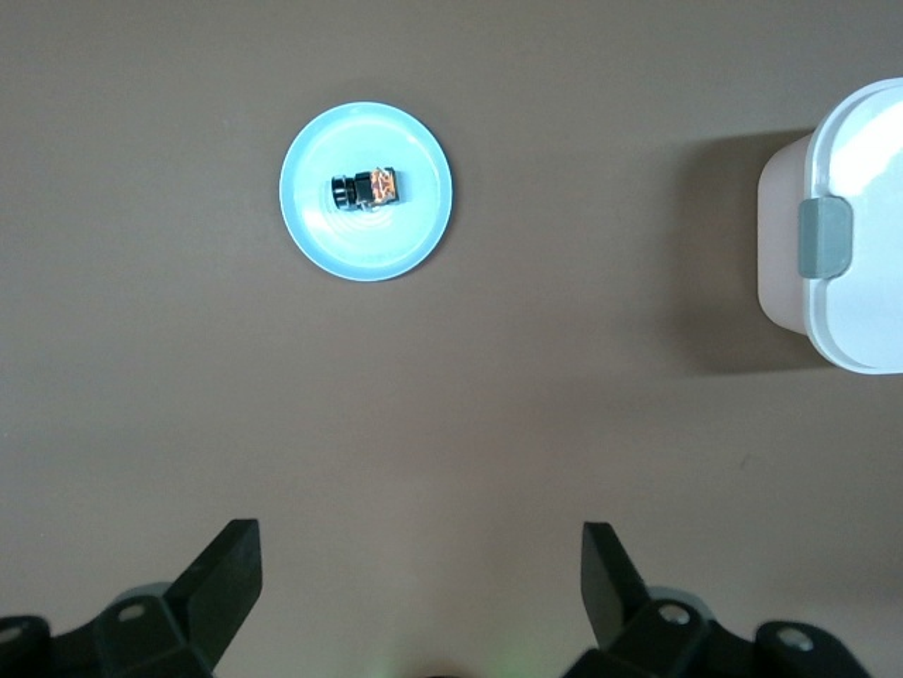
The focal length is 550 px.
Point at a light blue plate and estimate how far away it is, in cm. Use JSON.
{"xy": [349, 140], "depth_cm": 58.3}
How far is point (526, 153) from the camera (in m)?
0.586
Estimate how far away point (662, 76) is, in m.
0.569
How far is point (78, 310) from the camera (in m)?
0.629
